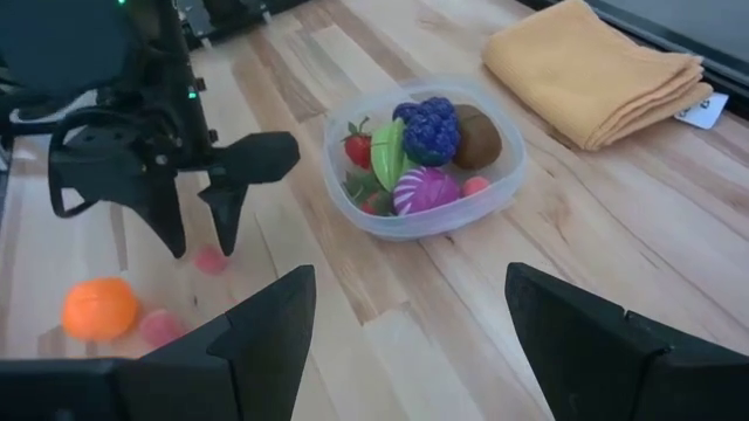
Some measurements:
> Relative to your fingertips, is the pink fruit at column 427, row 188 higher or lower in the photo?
Higher
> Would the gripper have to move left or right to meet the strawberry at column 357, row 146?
left
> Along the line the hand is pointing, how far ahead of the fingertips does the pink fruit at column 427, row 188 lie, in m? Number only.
0.195
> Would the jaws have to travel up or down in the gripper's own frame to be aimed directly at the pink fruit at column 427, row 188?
down
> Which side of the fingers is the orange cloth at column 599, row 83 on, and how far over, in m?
right 0.209
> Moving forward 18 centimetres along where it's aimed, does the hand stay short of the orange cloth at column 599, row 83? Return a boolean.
True
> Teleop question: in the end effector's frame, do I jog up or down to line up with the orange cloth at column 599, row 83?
up
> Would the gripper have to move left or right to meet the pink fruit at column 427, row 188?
right
